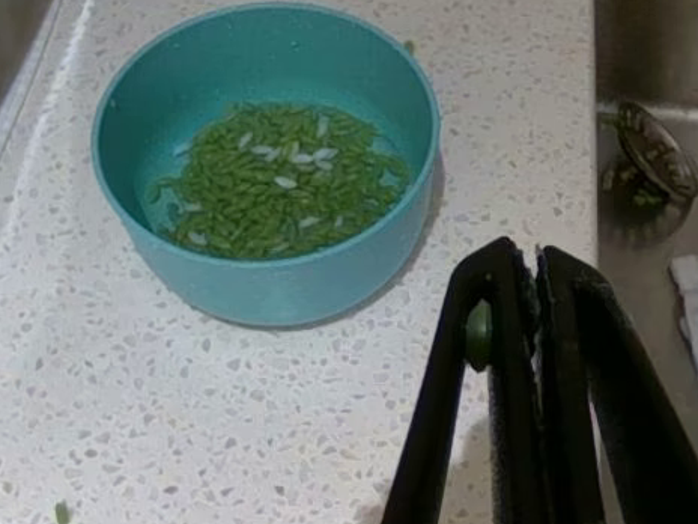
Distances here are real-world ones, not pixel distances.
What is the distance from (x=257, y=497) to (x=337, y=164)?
0.128 metres

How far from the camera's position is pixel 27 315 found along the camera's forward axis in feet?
1.147

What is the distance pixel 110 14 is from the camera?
1.420 ft

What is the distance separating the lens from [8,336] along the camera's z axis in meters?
0.345

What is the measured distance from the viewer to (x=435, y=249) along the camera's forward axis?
1.171 feet

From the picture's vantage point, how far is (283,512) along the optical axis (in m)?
0.304

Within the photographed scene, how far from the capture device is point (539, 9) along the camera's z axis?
425 mm

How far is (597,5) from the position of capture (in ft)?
1.985

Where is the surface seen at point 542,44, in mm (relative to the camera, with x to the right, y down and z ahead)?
(83, -92, 413)

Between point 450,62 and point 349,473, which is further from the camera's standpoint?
point 450,62

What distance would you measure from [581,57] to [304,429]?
20.1cm

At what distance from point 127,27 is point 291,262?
186 mm

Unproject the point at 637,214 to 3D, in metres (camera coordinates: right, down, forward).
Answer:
(0.192, -0.031, 0.632)

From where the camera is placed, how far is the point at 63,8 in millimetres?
436

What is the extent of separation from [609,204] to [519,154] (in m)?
0.274

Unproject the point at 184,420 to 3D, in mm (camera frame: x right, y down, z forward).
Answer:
(-54, 53, 324)

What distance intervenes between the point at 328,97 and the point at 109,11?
4.65 inches

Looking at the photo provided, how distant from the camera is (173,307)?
34.8 cm

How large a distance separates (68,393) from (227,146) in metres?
0.107
